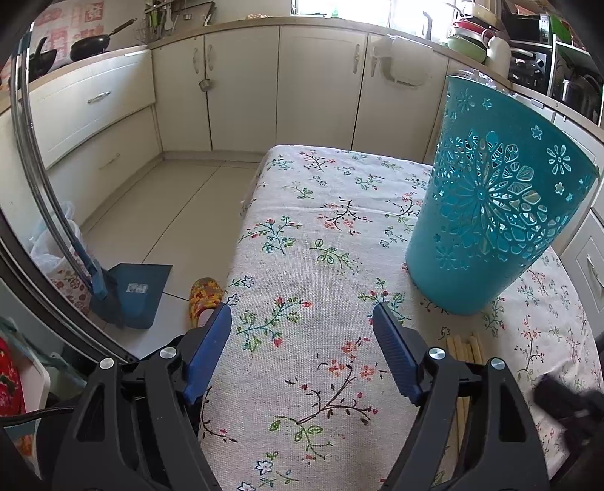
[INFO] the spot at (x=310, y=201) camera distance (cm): 24.1
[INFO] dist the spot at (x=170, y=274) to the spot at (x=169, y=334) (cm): 21.8
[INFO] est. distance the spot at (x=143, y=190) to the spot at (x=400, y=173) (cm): 121.6
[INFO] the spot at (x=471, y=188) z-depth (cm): 10.6
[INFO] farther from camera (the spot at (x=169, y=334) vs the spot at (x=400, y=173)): spot at (x=169, y=334)
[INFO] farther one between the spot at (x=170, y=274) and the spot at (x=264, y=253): spot at (x=170, y=274)
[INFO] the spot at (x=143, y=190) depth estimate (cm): 100.1
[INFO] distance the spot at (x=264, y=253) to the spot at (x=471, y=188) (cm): 15.7
